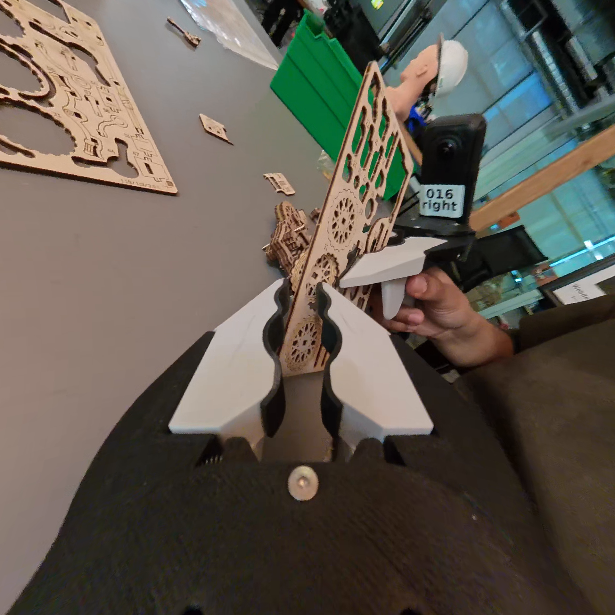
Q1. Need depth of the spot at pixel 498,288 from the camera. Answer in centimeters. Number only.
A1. 401

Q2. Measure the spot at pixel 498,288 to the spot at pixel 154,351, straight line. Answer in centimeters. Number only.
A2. 494

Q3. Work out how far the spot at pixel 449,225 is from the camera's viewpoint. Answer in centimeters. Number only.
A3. 23

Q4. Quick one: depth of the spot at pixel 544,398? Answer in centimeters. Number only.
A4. 22

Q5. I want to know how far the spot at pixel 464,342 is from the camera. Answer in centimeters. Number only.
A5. 32

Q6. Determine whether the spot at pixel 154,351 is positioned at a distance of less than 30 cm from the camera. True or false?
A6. True

